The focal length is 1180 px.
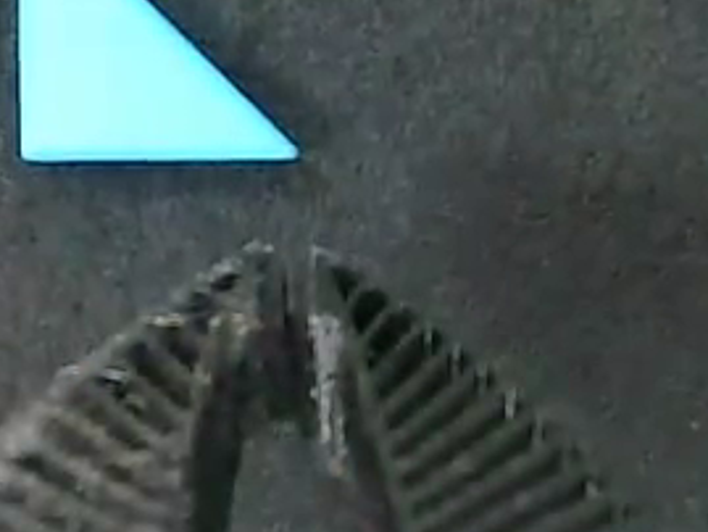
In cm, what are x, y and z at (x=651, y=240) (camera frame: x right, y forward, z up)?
(4.0, 15.9, 0.3)

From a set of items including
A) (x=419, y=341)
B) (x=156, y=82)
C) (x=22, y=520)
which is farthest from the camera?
(x=156, y=82)

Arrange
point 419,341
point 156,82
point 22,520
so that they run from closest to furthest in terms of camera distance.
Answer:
point 22,520, point 419,341, point 156,82

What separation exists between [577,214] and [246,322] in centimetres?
5.7

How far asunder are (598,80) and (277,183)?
0.045 meters

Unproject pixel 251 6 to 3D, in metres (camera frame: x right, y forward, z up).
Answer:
(-0.014, 0.157, 0.035)

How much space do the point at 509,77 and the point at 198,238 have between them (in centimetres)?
4.7

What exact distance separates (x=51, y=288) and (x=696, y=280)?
0.282 ft

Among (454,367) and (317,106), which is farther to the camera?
(317,106)

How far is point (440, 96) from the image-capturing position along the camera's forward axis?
158mm

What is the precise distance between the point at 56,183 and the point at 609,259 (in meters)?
0.074

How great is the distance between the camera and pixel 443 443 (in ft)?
0.331

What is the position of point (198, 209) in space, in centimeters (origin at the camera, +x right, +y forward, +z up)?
(-2.1, 15.9, 0.8)

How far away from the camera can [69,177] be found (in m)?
0.159

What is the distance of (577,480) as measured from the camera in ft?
0.316

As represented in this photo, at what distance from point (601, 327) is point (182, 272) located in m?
0.057

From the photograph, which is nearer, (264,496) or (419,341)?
(419,341)

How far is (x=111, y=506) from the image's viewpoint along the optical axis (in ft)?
0.314

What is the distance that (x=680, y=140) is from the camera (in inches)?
6.21

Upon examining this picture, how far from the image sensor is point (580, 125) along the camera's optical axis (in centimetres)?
15.8

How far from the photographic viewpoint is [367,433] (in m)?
0.104

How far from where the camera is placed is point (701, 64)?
15.7 centimetres

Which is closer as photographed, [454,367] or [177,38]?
[454,367]
